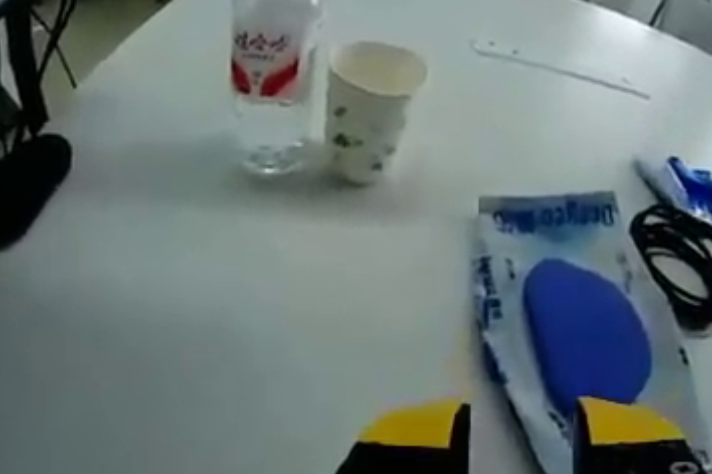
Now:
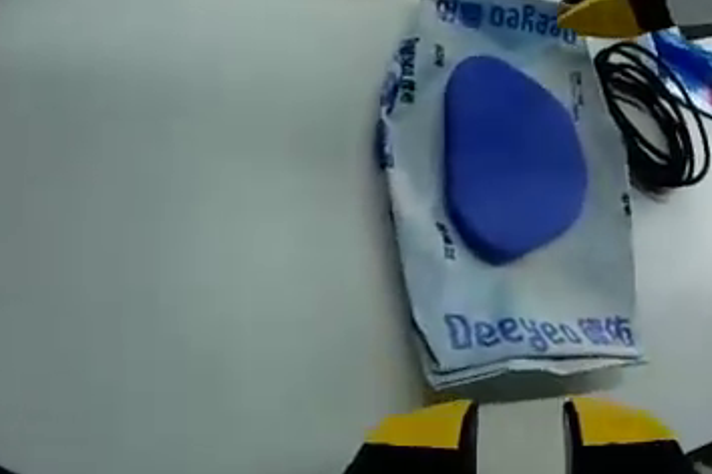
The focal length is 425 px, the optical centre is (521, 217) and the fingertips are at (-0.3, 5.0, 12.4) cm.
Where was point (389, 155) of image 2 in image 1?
[503, 373]
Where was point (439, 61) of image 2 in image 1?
[512, 273]
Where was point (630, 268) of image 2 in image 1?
[694, 402]
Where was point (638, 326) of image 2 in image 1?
[710, 445]
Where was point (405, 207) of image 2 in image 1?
[524, 410]
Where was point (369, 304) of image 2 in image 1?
out of view
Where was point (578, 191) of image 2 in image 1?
[645, 356]
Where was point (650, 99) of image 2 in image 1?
[676, 243]
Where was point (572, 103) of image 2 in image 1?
[622, 280]
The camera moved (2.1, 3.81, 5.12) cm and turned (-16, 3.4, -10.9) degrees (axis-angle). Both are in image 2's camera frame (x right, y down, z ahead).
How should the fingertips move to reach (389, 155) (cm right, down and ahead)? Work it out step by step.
Match in image 1: (503, 373)
Lens distortion: too large to triangulate
Depth ≈ 15.9 cm
Right of the camera ≈ -5.2 cm
Down from the camera ≈ -2.4 cm
Offset = (right, down, depth) - fingertips = (-5.2, -2.4, 15.9) - (-0.3, 5.0, 12.4) = (-4.9, -7.4, 3.5) cm
If I closed now, would that point be between the fingertips? no
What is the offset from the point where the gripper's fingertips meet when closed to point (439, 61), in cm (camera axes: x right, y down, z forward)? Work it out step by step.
Match in image 1: (512, 273)
Lens distortion: too large to triangulate
Depth ≈ 20.3 cm
Right of the camera ≈ -4.2 cm
Down from the camera ≈ -8.0 cm
Offset = (right, down, depth) - fingertips = (-4.2, -8.0, 20.3) - (-0.3, 5.0, 12.4) = (-3.9, -13.0, 7.9) cm
If I closed now, would that point be between the fingertips? no
